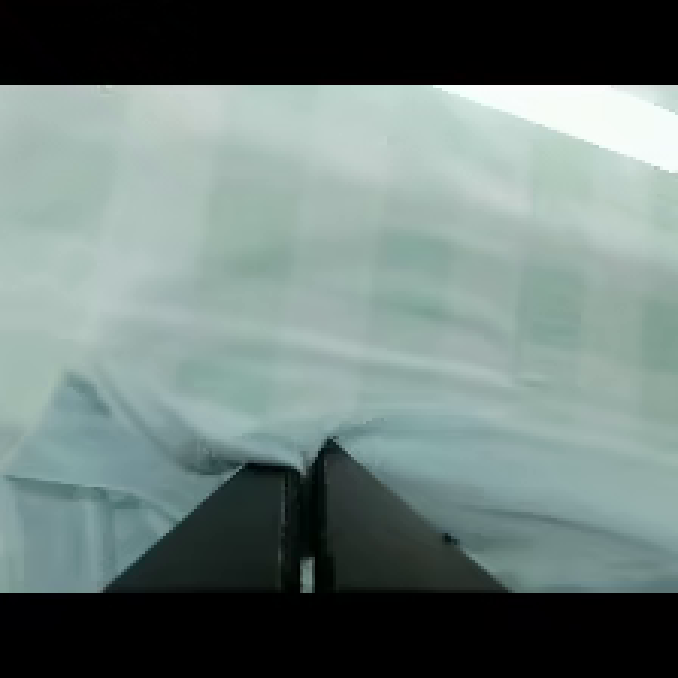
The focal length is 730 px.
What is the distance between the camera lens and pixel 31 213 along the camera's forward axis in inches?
10.70

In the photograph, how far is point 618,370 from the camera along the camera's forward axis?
1.217 feet

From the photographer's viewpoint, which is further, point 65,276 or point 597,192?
point 597,192

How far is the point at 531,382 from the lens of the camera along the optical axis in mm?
350

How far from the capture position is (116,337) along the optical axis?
0.280 metres

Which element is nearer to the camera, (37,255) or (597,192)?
(37,255)

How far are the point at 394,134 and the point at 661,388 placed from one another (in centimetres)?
19.3

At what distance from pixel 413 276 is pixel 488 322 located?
45 millimetres

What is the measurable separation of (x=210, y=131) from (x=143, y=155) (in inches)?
1.18

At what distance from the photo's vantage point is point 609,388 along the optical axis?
0.368 m

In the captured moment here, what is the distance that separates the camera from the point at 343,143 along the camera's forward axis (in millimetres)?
322

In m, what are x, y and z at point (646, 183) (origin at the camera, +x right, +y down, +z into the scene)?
(0.177, -0.090, 0.390)

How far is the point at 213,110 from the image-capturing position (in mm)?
301

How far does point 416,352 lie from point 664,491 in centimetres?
15.9

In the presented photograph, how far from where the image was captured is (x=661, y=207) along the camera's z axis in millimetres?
392

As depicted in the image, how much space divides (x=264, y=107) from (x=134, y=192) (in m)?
0.069

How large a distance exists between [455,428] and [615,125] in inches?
7.40

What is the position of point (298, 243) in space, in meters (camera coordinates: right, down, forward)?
(-0.008, -0.046, 0.311)

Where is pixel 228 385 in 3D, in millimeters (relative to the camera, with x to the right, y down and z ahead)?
(-35, 14, 295)

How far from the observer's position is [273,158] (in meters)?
0.309

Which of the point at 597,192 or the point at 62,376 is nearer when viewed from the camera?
the point at 62,376
